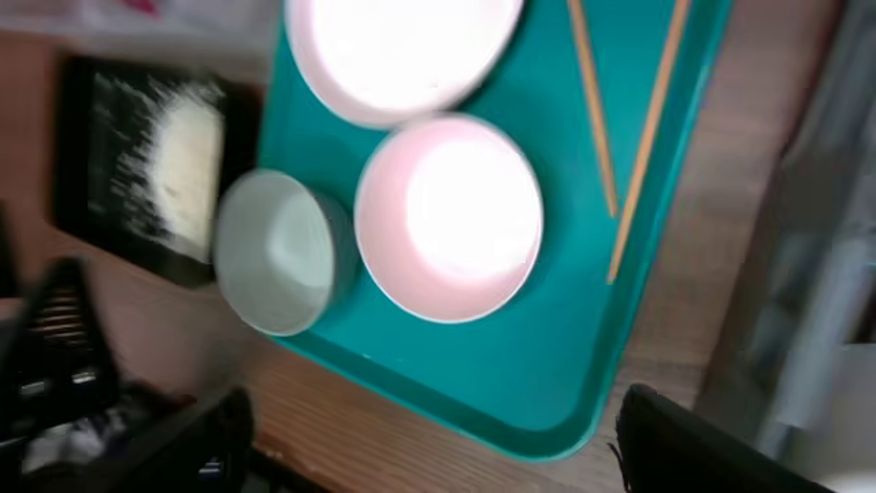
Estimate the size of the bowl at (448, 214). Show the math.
Physical size: about 12.0 cm
Opposite edges: (448, 115), (448, 322)
Size in pixels = 322 - 115 = 207 px
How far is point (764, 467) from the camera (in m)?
0.06
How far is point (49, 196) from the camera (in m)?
0.48
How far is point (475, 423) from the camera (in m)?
0.30
